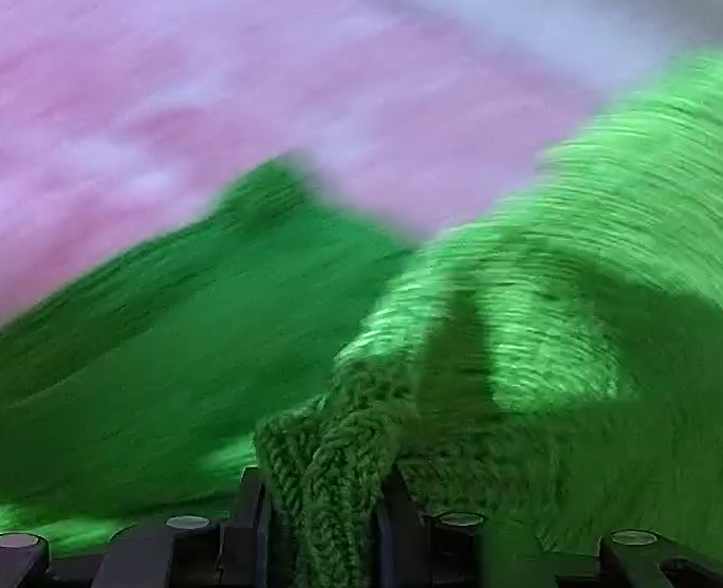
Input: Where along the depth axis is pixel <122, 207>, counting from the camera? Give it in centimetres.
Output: 30.9 cm
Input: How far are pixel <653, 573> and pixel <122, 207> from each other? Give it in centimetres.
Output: 27.2 cm
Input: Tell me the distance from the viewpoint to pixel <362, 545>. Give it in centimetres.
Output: 10.8 cm
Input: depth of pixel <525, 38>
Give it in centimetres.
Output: 79.0 cm
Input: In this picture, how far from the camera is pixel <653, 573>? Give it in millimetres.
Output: 80 mm
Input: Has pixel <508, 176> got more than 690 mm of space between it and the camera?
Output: no
